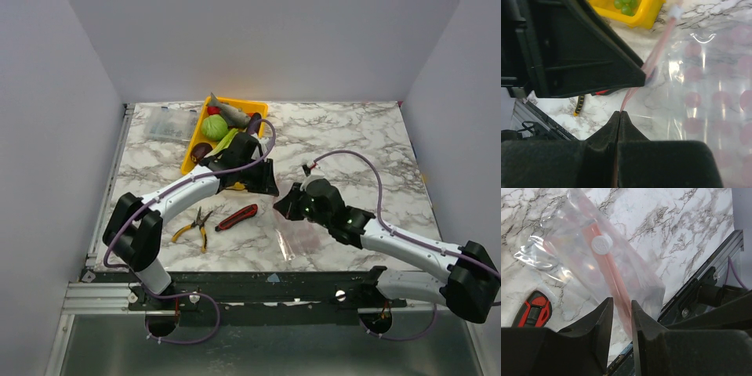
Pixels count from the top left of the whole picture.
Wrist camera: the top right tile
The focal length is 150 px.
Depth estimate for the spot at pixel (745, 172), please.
about 19.9cm
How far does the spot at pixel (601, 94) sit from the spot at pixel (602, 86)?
about 21.4cm
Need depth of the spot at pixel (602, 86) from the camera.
about 12.8cm
